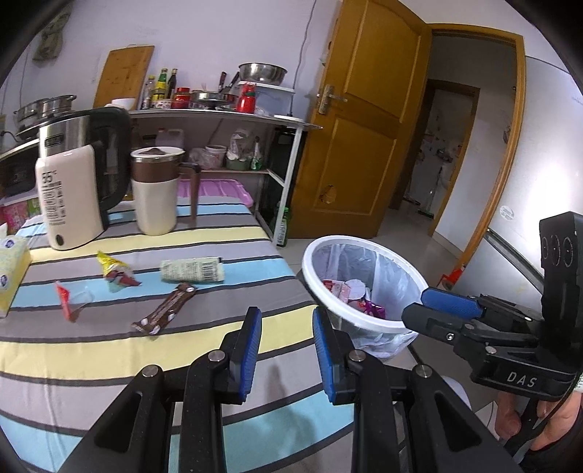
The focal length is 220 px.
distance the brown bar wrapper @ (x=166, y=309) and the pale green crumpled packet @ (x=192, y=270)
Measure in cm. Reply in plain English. distance from the brown bar wrapper @ (x=166, y=309) to the pale green crumpled packet @ (x=192, y=270) is roughly 6 centimetres
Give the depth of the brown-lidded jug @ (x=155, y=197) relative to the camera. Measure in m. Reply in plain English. In camera coordinates, the brown-lidded jug @ (x=155, y=197) has a depth of 0.29 metres.
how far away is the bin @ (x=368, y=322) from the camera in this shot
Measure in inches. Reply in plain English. The bin @ (x=368, y=322) has a depth from the camera of 10 inches.
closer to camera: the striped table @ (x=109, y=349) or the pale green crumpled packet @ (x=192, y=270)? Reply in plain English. When the striped table @ (x=109, y=349) and the pale green crumpled packet @ (x=192, y=270) are compared by distance to the camera, the closer is the striped table.
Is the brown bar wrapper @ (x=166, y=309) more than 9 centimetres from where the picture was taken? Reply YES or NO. YES.
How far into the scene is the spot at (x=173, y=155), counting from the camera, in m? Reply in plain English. From the lens, the spot at (x=173, y=155) is about 0.28 metres away.
